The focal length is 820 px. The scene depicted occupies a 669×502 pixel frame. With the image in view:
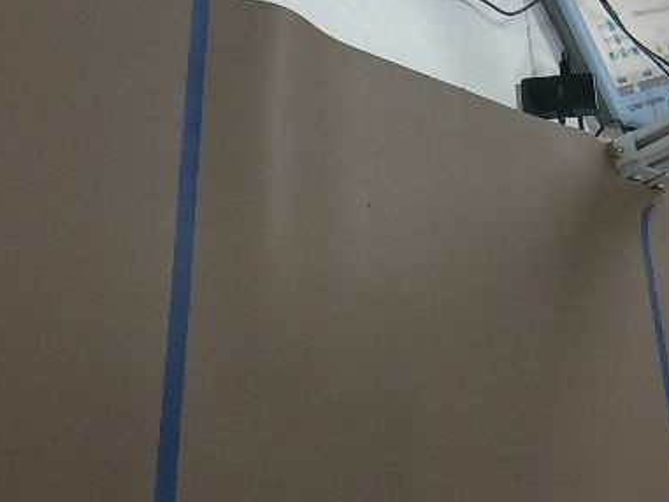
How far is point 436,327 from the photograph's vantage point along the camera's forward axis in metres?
0.51

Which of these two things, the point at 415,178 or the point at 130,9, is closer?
the point at 130,9

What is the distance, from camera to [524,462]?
1.682 ft

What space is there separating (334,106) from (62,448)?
0.26m

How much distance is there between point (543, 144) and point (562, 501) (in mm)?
267

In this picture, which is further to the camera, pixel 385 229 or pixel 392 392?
pixel 385 229

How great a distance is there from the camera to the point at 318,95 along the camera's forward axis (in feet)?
1.69

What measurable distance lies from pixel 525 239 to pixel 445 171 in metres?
0.08

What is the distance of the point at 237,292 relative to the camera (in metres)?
0.44

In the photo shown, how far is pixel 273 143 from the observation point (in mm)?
485

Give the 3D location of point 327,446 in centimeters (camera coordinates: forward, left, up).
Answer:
(44.1, 0.3, -10.5)

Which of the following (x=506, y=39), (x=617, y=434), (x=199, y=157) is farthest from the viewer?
(x=506, y=39)

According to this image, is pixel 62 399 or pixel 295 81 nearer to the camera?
pixel 62 399

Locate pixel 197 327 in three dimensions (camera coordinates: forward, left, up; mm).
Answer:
(422, 69, -39)

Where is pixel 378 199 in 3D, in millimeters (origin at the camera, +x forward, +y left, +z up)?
(516, -28, 33)

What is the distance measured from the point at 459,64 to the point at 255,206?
378 millimetres

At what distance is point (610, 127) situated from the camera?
0.84 metres

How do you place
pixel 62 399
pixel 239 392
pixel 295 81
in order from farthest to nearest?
pixel 295 81 → pixel 239 392 → pixel 62 399

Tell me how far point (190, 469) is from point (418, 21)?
50.3cm

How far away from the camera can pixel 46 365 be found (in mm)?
377

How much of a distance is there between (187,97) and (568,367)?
12.33 inches

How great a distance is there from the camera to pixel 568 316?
0.58m

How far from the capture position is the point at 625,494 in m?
0.55
